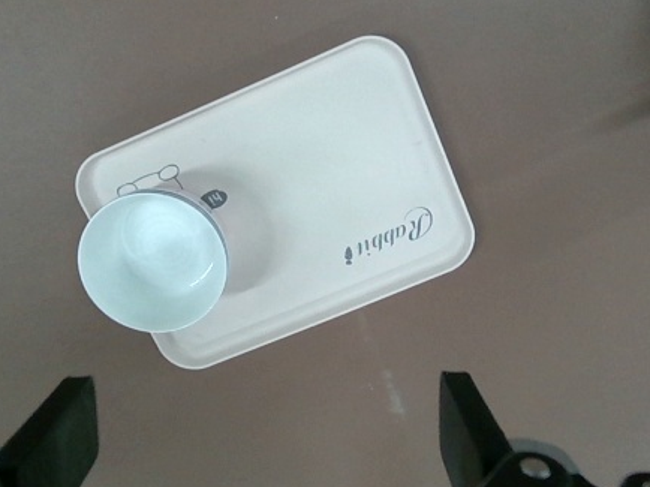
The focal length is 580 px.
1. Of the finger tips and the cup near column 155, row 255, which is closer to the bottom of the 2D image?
the finger tips
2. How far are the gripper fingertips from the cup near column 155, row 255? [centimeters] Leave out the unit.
36.3
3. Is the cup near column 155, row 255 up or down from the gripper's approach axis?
down
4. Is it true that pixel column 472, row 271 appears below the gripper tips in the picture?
no
